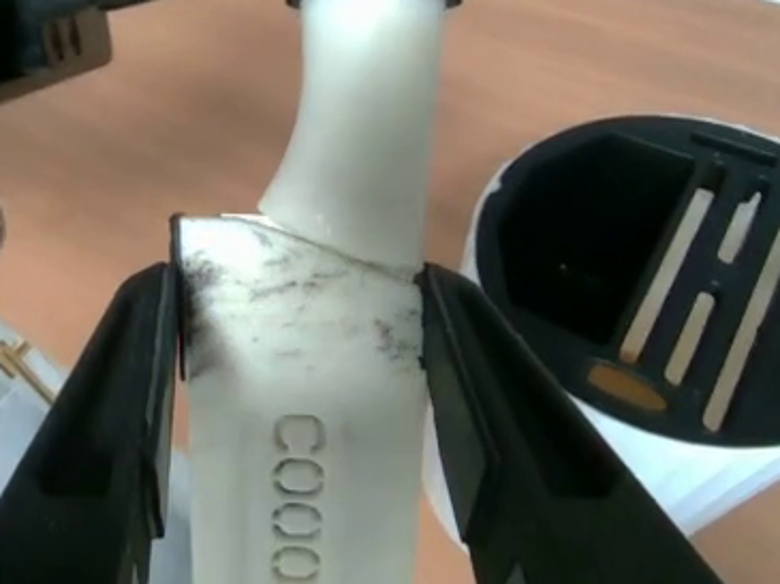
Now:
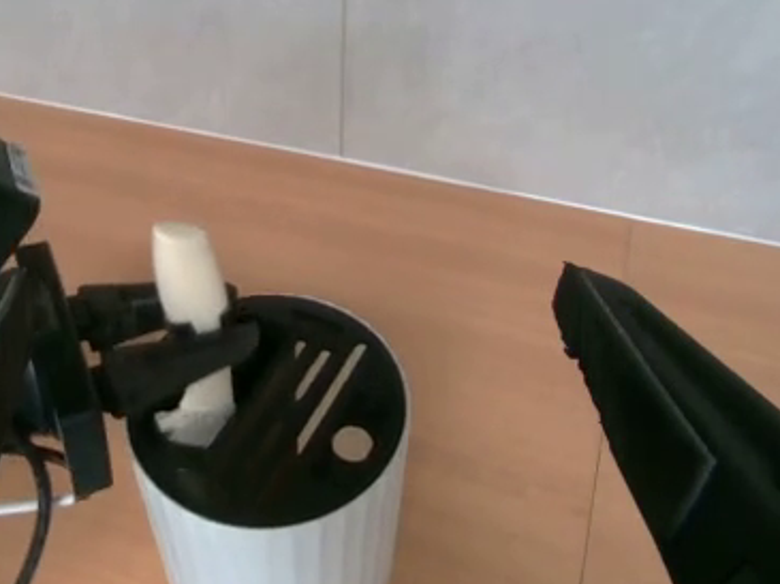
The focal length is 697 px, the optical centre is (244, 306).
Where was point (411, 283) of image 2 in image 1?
hidden
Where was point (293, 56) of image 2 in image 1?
out of view
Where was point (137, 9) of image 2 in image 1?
out of view
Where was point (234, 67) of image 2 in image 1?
out of view
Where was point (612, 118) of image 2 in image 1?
out of view
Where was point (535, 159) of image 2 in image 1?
out of view
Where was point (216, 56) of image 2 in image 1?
out of view
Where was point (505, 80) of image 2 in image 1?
out of view
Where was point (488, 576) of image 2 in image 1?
out of view
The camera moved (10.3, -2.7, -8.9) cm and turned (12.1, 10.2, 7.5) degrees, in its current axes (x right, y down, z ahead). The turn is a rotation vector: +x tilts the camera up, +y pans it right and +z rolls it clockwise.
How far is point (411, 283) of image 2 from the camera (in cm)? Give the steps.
In image 1: hidden, so can't triangulate
Depth ~ 71.2 cm
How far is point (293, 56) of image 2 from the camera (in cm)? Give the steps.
In image 1: out of view, so can't triangulate
Depth ~ 74.8 cm
